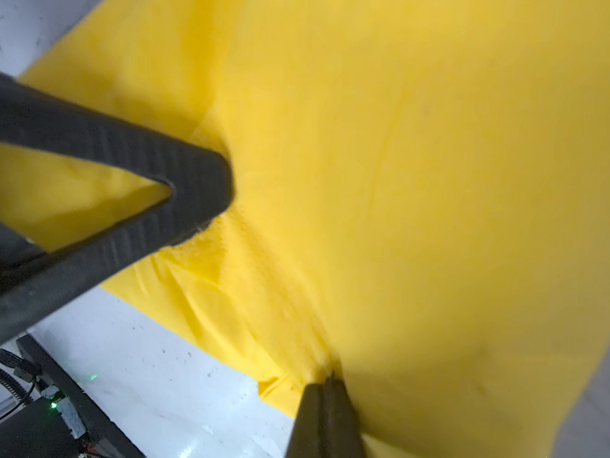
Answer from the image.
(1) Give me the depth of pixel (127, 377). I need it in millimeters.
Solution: 216 mm.
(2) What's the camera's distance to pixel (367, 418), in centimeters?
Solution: 8.5 cm.
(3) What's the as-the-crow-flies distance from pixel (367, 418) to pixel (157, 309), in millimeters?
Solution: 91 mm.
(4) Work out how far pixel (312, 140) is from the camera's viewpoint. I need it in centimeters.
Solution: 6.9 cm.
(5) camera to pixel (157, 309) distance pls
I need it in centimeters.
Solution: 13.0 cm.
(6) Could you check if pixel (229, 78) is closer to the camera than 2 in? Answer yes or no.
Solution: No.
